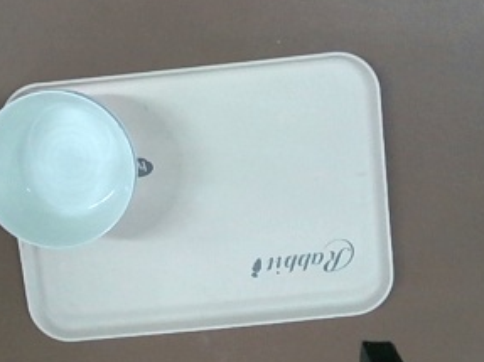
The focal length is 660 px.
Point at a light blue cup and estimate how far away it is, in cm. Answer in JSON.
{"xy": [58, 165], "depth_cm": 52.4}
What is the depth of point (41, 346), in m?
0.563
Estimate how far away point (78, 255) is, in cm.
55.0
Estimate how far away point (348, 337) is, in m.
0.555
